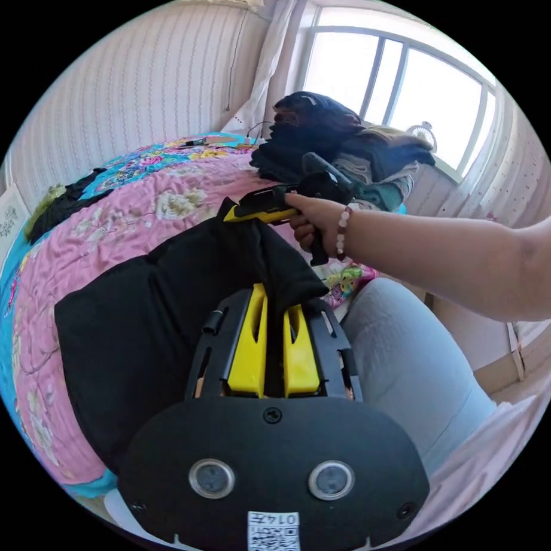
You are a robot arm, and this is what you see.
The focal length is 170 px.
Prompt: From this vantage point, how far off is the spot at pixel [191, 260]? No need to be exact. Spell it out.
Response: thirty-two centimetres

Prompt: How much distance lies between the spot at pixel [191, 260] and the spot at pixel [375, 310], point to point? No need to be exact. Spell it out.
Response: forty-one centimetres

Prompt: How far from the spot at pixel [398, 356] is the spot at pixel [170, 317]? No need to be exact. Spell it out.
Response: forty-one centimetres

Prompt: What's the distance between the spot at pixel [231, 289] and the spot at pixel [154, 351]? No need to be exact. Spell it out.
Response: seventeen centimetres

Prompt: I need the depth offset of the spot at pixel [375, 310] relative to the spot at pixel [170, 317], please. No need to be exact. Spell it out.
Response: nine centimetres

